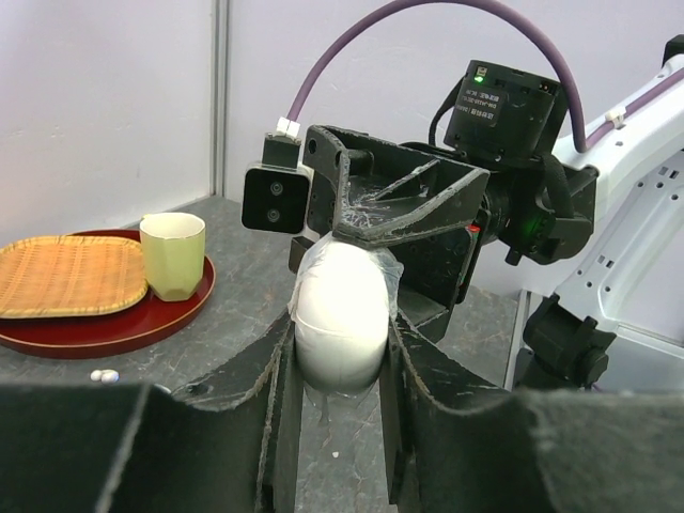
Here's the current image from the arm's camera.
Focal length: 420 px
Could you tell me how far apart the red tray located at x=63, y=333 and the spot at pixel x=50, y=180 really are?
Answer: ~294 mm
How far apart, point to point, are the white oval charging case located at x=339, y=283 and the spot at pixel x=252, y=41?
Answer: ~886 mm
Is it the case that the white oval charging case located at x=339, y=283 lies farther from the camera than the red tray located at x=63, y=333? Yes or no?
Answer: no
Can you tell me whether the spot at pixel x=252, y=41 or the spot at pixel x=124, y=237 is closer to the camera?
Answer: the spot at pixel x=124, y=237
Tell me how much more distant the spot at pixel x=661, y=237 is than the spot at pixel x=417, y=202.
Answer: ~256 mm
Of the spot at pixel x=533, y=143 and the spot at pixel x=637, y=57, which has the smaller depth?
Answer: the spot at pixel x=533, y=143
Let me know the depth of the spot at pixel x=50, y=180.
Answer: ~661 mm
